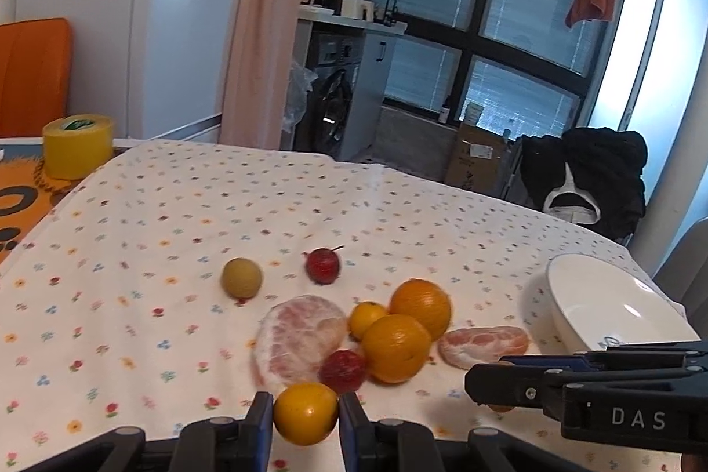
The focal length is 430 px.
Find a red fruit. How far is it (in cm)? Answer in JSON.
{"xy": [342, 372], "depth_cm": 22.8}
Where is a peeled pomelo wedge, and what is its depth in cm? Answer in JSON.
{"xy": [307, 327], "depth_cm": 25.0}
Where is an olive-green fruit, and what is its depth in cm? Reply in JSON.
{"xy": [243, 275], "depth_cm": 27.5}
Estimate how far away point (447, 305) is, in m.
0.26
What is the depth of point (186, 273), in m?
0.29
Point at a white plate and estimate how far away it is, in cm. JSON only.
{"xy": [601, 307], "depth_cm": 34.4}
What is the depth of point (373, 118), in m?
2.53
